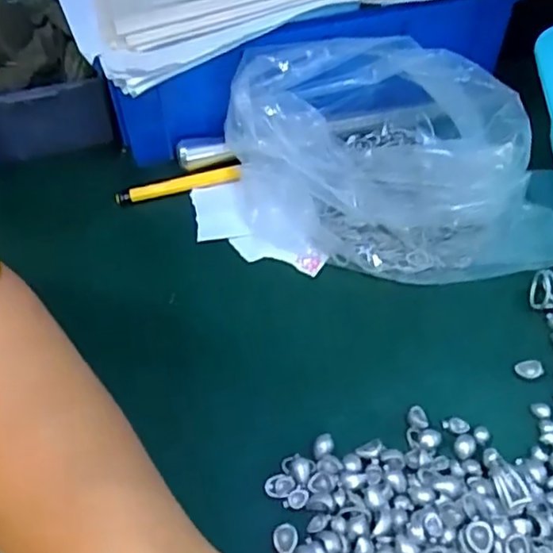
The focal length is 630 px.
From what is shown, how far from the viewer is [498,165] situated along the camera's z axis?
1.208 feet

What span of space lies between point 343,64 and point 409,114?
0.070 meters

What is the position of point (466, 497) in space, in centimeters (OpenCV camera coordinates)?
(8.0, 9.3, 26.6)

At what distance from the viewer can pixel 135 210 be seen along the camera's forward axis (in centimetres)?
41.9

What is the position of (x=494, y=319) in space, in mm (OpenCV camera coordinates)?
(120, 24, 349)

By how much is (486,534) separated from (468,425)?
0.059 meters

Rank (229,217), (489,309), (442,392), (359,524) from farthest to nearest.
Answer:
1. (229,217)
2. (489,309)
3. (442,392)
4. (359,524)

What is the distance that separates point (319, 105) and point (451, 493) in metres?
0.252

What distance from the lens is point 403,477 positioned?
28.2 centimetres

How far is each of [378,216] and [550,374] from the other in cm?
13.4

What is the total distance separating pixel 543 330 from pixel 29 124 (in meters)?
0.367

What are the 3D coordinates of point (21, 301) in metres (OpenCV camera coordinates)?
(-0.108, 0.011, 0.264)

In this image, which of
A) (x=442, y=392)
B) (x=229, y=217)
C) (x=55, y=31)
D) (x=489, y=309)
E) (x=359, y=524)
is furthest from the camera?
(x=55, y=31)

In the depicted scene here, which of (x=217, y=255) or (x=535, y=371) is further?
(x=217, y=255)

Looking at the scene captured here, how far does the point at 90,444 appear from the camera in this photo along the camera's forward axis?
218 mm

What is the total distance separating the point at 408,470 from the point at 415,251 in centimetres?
13.5

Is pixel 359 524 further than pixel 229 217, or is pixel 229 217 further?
pixel 229 217

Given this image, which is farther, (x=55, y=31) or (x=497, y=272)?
(x=55, y=31)

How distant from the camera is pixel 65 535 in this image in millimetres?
193

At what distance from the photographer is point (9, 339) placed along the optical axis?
0.806 ft

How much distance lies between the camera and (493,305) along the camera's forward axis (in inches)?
14.02

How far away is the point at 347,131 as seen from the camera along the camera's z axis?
1.435 ft

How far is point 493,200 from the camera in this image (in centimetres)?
37.1
